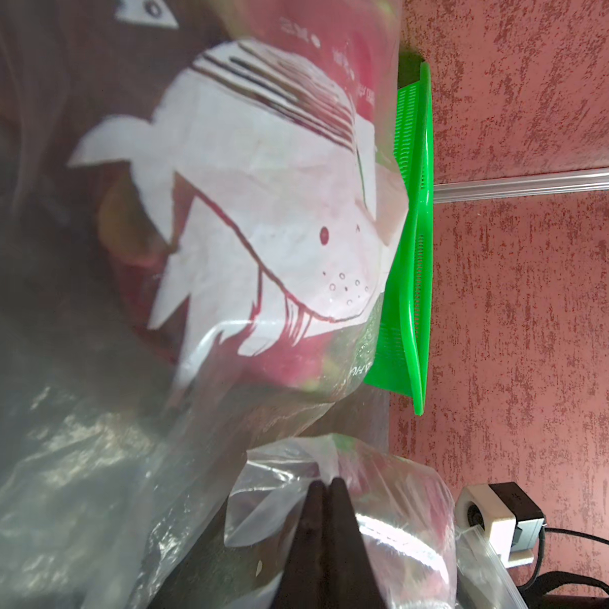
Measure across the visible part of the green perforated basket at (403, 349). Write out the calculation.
Physical size ≈ 34.7 cm
Edge pixels: (395, 391), (429, 68)
Size in the image = sqrt((429 - 395)^2 + (391 - 68)^2) = 325 px
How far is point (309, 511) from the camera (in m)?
0.079
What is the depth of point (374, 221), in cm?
13.3
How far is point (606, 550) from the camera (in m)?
0.696
